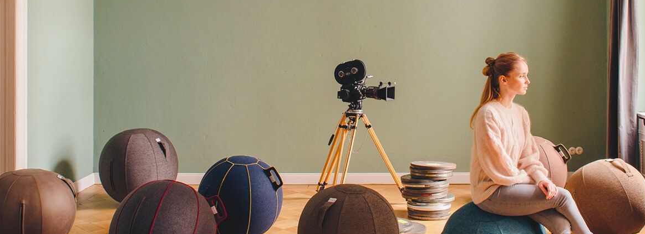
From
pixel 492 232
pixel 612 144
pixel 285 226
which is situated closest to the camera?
pixel 492 232

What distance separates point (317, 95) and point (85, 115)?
6.37ft

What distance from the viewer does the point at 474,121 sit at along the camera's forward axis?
2.99 metres

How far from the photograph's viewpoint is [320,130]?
613 centimetres

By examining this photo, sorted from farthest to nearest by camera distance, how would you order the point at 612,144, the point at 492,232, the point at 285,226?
the point at 612,144
the point at 285,226
the point at 492,232

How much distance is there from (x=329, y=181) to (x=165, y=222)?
314cm

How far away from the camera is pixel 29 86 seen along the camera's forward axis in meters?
4.85

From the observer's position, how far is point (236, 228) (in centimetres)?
402

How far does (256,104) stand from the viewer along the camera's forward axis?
20.2 ft

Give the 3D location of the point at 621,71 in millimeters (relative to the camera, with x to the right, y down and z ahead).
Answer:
(2257, -345, 5192)

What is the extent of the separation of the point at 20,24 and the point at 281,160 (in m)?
2.38

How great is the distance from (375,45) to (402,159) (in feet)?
3.37

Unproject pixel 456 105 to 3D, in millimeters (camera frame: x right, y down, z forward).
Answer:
(1168, -97, 6086)

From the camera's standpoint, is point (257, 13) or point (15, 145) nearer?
point (15, 145)

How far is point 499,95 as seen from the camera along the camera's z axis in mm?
3026

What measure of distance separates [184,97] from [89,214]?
156 cm

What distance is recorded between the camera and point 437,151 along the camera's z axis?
612 cm

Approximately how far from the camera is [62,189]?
3.79 m

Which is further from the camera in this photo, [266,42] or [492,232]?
[266,42]

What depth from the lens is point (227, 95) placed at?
20.2 feet

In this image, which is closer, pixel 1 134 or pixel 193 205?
pixel 193 205

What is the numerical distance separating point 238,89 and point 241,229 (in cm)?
232

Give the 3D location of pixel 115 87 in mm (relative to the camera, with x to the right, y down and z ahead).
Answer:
(-1778, -255, 6191)
